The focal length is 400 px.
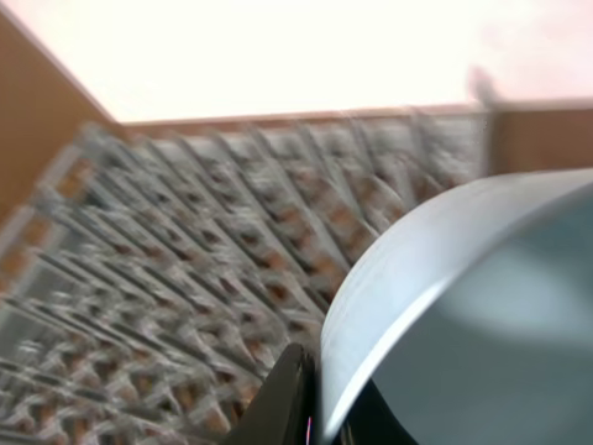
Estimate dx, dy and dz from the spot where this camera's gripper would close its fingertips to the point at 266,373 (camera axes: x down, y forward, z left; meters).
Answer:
(0.089, 0.232, 0.028)

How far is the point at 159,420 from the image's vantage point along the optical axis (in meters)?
0.340

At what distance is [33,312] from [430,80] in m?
0.513

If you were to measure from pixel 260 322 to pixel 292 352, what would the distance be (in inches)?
10.94

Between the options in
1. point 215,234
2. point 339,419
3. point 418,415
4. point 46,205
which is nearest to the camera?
point 339,419

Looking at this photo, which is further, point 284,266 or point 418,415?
point 284,266

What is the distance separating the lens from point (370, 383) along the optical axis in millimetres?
69

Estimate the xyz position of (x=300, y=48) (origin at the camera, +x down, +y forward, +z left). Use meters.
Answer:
(-0.191, 0.442, -0.005)

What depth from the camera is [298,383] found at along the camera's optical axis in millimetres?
71

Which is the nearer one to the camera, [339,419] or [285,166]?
[339,419]

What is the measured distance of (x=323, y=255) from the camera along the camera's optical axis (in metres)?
0.373

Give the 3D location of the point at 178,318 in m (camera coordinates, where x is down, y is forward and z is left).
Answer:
(0.094, 0.397, 0.115)

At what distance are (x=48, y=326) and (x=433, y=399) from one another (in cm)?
47.5

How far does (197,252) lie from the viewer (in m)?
0.438

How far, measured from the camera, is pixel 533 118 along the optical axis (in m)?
0.382

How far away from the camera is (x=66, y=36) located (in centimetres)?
58.3

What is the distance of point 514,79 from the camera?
14.80 inches

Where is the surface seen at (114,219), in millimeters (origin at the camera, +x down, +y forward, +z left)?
(-4, 520, 232)

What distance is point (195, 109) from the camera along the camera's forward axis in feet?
2.006

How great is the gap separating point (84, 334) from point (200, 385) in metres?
0.172

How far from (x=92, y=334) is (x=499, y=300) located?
423 mm

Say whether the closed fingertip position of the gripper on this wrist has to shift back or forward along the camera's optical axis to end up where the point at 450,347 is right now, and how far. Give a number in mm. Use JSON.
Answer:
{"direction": "forward", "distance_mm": 36}

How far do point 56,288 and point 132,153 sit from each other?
192mm

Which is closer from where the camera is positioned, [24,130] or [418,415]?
[418,415]

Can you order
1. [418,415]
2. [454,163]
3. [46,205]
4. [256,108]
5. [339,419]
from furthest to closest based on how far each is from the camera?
1. [256,108]
2. [46,205]
3. [454,163]
4. [418,415]
5. [339,419]

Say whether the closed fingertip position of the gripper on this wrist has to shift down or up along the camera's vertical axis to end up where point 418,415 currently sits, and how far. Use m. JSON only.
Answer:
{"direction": "down", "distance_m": 0.029}

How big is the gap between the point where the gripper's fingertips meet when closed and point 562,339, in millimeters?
92
